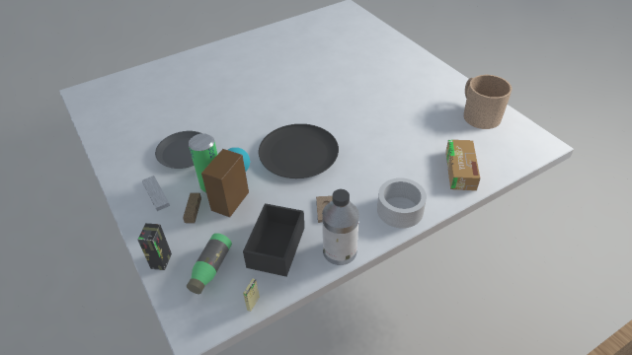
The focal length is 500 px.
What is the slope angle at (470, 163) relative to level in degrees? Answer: 0
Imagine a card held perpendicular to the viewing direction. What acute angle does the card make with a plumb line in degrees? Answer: 45
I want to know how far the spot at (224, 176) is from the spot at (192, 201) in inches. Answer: 5.1
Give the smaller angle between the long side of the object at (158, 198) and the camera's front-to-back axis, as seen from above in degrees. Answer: 30
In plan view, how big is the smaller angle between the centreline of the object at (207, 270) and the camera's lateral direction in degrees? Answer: 72
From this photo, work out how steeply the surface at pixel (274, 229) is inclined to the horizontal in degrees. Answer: 0
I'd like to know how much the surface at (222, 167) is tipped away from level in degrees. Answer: 1
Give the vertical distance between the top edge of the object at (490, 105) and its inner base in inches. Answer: 3.7
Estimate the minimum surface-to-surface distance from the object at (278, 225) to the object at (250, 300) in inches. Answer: 2.1
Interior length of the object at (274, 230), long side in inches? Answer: 4.5
